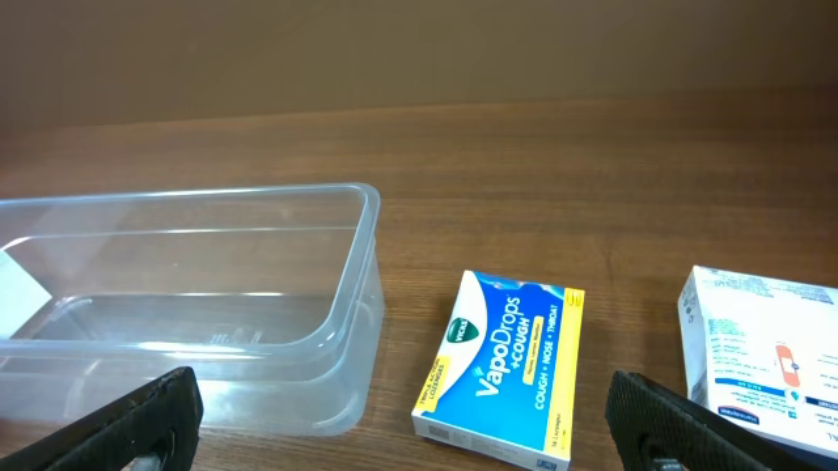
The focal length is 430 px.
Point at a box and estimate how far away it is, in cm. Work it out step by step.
Pixel: (492, 407)
Opposite edges: (436, 359), (573, 382)
Size in pixels = sqrt((573 - 436)^2 + (382 - 359)^2) = 139 px
True size: about 7.6 cm
Depth = focal length * true size / size in pixels = 430 * 7.6 / 139 = 23.5 cm
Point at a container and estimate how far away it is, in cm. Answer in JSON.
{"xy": [216, 280], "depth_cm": 34.1}
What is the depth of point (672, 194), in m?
0.391
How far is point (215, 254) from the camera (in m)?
0.321
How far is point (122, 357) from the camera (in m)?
0.209
